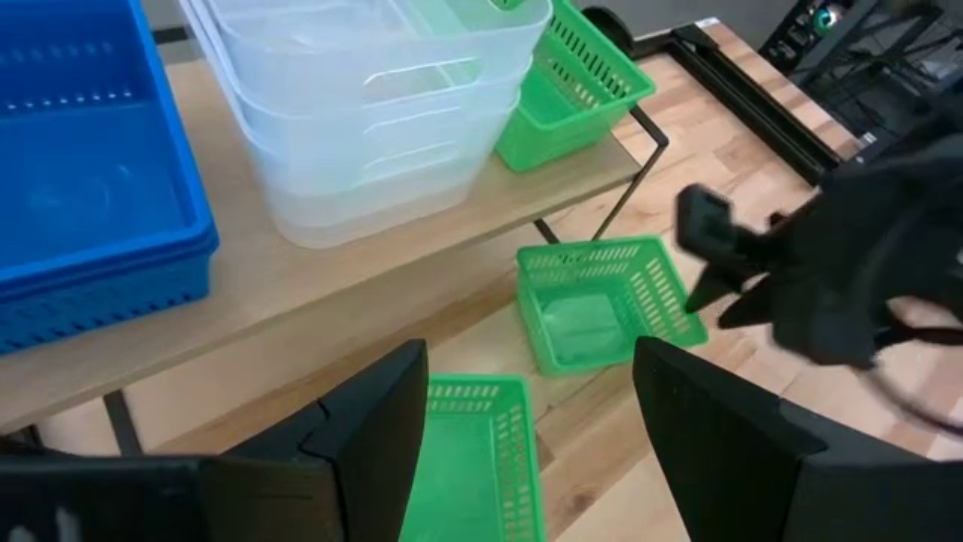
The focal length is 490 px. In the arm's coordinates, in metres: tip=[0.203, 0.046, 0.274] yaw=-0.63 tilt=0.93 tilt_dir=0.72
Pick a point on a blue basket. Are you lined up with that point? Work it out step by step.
Blue basket: at (71, 175)
Spot straight below the gripper: (388, 506)
Gap right in the image ≈ -0.187 m
Gap up in the image ≈ 0.126 m
Image right, in the arm's axes = (cos(yaw), sin(yaw)) = (cos(-0.63), sin(-0.63)) = (0.808, -0.589)
Image up, in the arm's axes = (-sin(yaw), cos(yaw)) = (0.589, 0.808)
Move = gap right × image right + gap up × image up = -0.187 × (0.808, -0.589) + 0.126 × (0.589, 0.808) = (-0.077, 0.212) m
Goal = tip + move = (0.203, 0.046) + (-0.077, 0.212) = (0.126, 0.258) m
Distance to move = √((-0.077)² + 0.212²) = 0.226 m
Lined up (within 0.02 m)? 0.226 ≥ 0.02, so no
